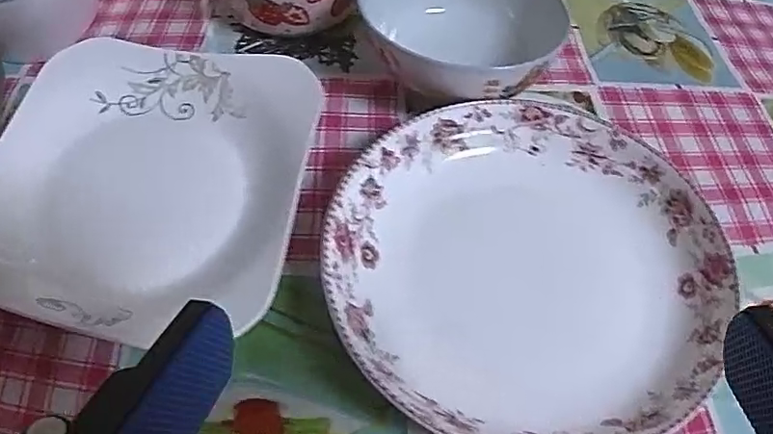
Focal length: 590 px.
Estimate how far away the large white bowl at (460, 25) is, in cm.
32.3
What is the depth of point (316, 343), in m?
0.22
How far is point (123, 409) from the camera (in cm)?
6.8
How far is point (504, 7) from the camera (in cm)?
35.6
